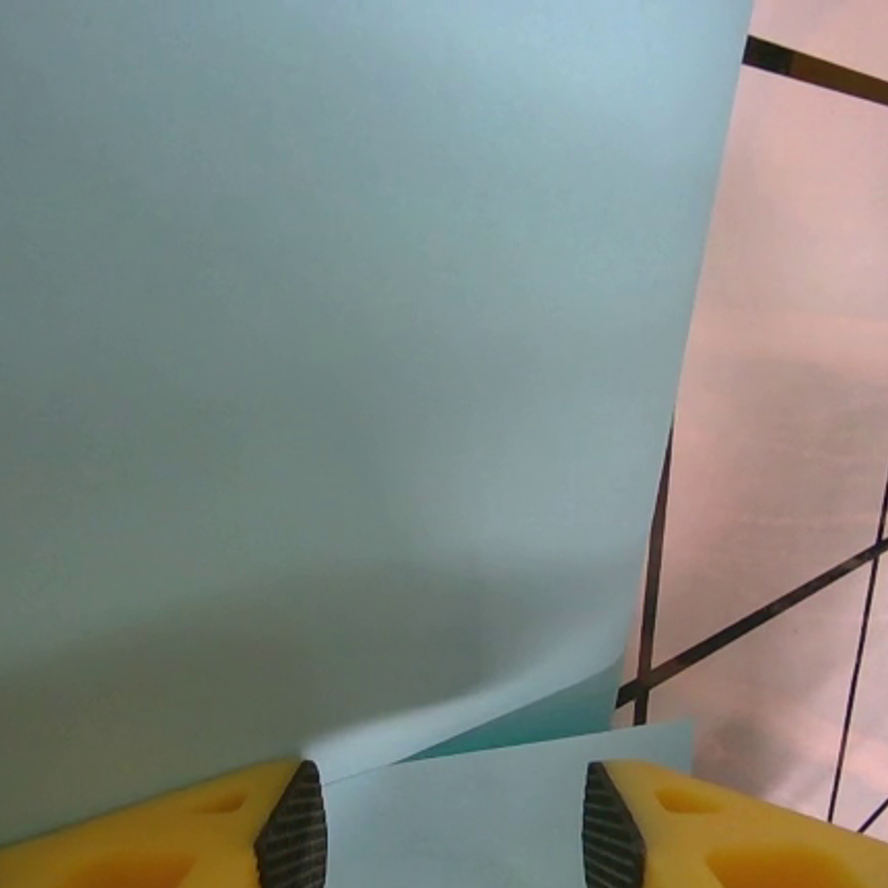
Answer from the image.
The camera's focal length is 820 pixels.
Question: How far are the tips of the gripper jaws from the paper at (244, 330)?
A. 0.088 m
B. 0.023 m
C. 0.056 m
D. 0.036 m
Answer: C. 0.056 m

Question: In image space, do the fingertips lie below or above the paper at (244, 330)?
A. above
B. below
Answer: B. below

